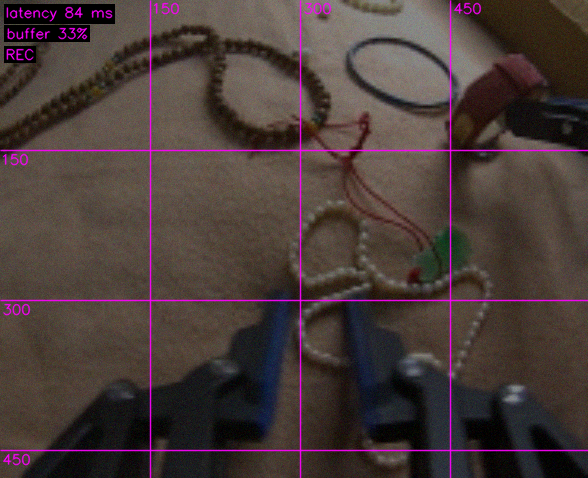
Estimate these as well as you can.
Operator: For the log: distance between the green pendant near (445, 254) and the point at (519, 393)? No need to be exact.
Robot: Roughly 8 centimeters.
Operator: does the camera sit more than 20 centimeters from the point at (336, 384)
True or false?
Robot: False
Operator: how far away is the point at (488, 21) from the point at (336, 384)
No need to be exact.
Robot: It's about 30 centimeters.
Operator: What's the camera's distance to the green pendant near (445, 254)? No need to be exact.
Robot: That's 13 centimeters.
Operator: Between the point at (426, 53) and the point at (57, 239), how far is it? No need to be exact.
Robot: It comes to 24 centimeters.
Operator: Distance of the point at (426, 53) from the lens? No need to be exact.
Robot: Depth: 19 centimeters.
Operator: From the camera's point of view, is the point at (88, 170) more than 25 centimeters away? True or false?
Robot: False
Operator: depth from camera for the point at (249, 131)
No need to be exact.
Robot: I'd say 15 centimeters.
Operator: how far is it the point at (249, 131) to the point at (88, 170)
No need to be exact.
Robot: Estimated: 8 centimeters.
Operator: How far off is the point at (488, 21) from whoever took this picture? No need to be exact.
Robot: Looks like 21 centimeters.
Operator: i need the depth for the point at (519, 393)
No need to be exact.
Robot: I'd say 6 centimeters.
